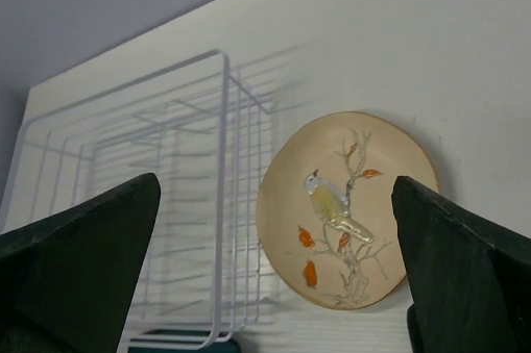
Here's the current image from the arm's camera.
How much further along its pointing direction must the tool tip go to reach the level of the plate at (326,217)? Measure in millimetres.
approximately 139 millimetres
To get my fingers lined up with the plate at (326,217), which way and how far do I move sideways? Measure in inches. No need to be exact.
right 2 inches
